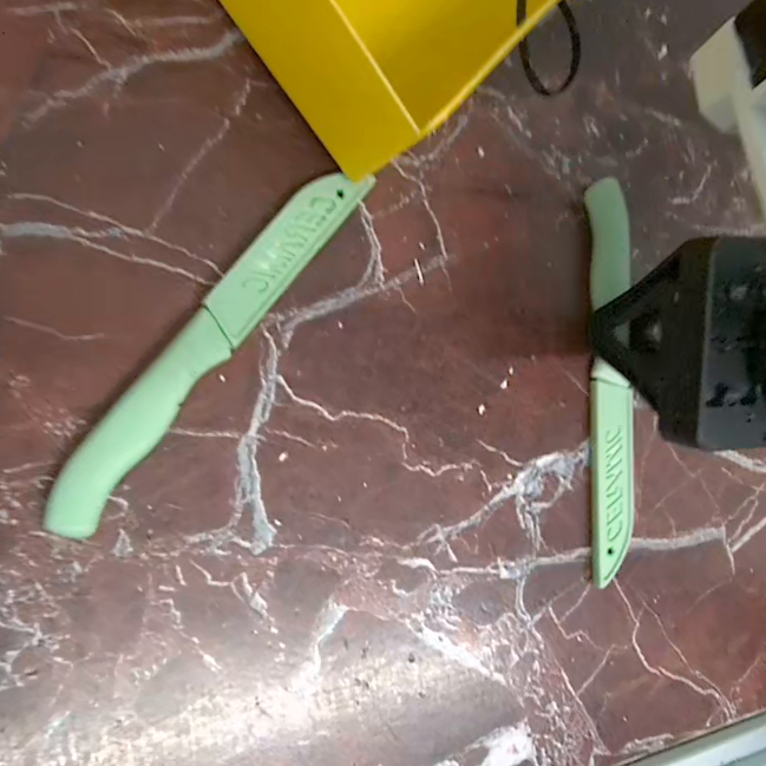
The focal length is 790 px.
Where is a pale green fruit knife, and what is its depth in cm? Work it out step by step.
Position in the image: (290, 240)
Opposite edges: (51, 532), (340, 175)
Apparent span = sqrt((340 - 51)**2 + (532 - 175)**2) = 459 px
Real span ~ 16.2 cm
Depth = focal length * real span / apparent span = 790 * 16.2 / 459 = 27.9 cm
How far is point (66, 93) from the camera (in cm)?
27.4
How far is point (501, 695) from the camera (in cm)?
34.1
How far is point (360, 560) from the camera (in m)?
0.315
